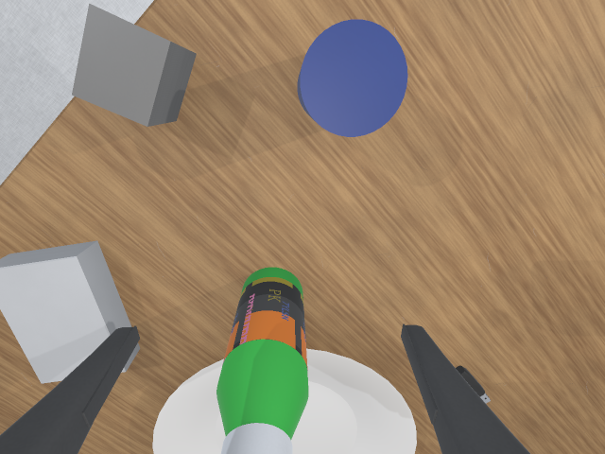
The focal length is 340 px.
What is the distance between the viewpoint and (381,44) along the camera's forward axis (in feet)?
0.444

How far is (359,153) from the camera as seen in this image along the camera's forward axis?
0.224 meters

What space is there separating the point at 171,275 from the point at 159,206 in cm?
5.4

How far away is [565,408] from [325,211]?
0.298 m

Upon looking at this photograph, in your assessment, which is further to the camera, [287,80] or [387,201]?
[387,201]

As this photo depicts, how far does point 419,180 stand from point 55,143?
9.43 inches

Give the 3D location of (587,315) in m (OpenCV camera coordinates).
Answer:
(0.233, 0.072, 0.276)

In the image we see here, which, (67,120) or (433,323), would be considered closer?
(67,120)

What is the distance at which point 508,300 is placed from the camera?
269 millimetres

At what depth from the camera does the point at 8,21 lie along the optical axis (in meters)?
0.853

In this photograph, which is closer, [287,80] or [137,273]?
[287,80]

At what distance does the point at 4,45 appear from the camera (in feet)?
2.859

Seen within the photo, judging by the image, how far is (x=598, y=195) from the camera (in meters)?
0.240

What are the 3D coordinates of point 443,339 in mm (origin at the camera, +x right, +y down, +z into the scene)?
(117, 93, 280)

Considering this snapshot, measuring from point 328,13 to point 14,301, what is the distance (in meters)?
0.271

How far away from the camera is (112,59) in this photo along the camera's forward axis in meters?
0.159

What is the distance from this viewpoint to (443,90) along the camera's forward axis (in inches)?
8.34
